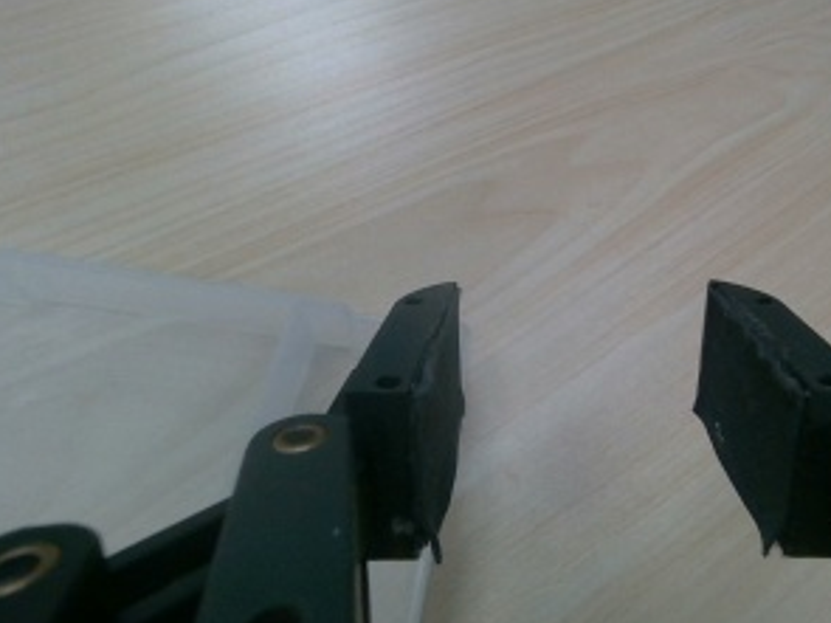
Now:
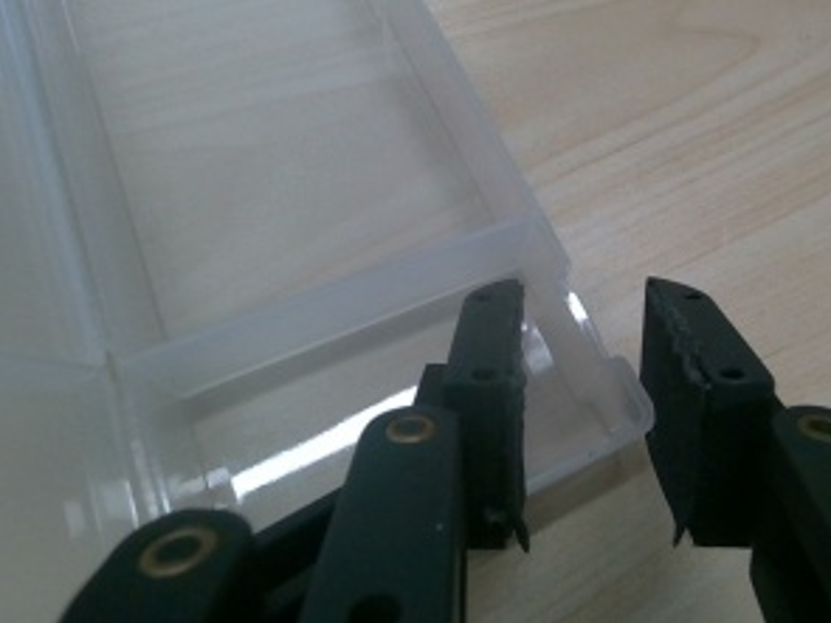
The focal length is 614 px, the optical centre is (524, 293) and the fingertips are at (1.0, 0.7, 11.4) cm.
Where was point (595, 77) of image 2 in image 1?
[410, 273]
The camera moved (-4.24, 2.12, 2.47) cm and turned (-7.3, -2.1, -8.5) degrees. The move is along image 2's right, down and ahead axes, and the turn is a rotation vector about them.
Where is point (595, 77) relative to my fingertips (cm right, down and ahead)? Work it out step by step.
Same point in image 1: (410, 273)
Lens distortion: small
Corrected for the turn = (410, 273) rotated by (7.3, 2.1, 8.5) degrees = (442, 179)
Parallax in x = 442 - 595 = -153 px
Pixels from centre = 442 - 524 = -82 px
Depth = (focal length * move right - pixels from centre * move ahead) / parallax = (614 * (-4.24) - (-82) * 2.47) / (-153) = (-2603.36 - (-202.54)) / (-153) = -2400.82 / (-153) = 15.7 cm
Right of the camera = (x - centre x) * depth / focal length = (595 - 524) * 15.7 / 614 = 1.8 cm
Down from the camera = (y - centre y) * depth / focal length = (77 - 293) * 15.7 / 614 = -5.5 cm
From the fingertips = (right, down, depth) - fingertips = (1.8, -5.5, 15.7) - (1.0, 0.7, 11.4) = (0.8, -6.2, 4.3) cm
Between the fingers? no
